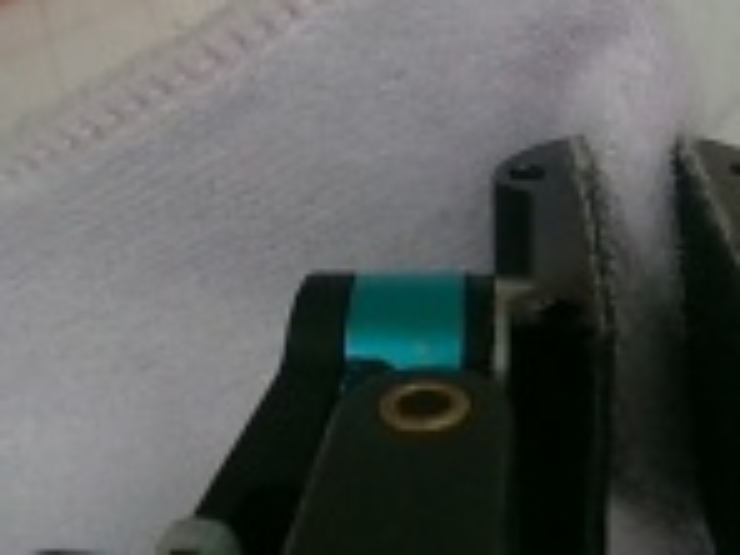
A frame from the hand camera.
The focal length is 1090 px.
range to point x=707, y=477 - 9.3 cm
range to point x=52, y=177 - 15.1 cm
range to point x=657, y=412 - 10.6 cm
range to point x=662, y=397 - 10.7 cm
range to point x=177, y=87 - 14.4 cm
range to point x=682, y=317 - 11.0 cm
